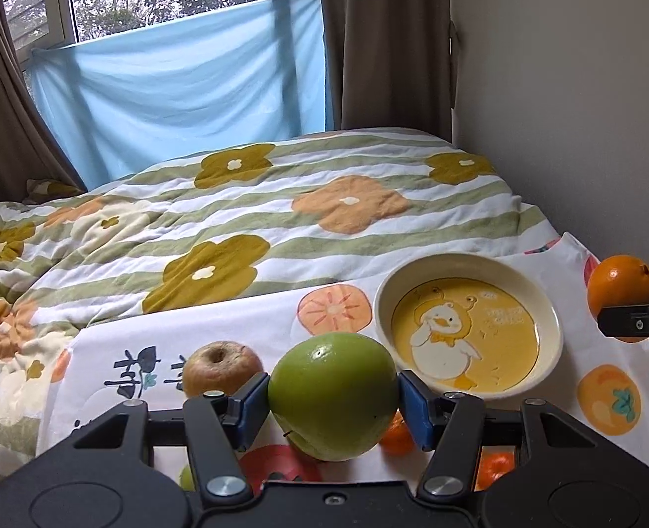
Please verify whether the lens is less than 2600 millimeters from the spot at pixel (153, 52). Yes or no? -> Yes.
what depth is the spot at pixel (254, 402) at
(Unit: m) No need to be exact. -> About 0.12 meters.
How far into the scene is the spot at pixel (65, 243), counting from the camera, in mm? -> About 914 millimeters.
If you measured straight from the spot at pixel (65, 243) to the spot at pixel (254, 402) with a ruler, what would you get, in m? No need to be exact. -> About 1.11 meters.
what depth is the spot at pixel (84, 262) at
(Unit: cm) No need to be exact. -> About 86 centimeters.
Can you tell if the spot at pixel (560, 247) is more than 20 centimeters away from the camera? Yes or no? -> Yes.
